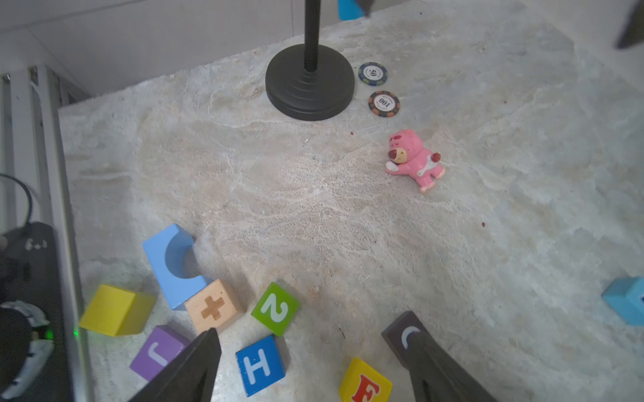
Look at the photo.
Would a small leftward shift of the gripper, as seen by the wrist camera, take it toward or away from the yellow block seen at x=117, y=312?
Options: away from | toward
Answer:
toward
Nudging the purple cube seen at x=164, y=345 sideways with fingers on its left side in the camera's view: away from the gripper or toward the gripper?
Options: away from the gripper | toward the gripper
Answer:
toward the gripper
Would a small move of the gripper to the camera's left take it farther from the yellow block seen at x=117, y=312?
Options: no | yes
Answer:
no
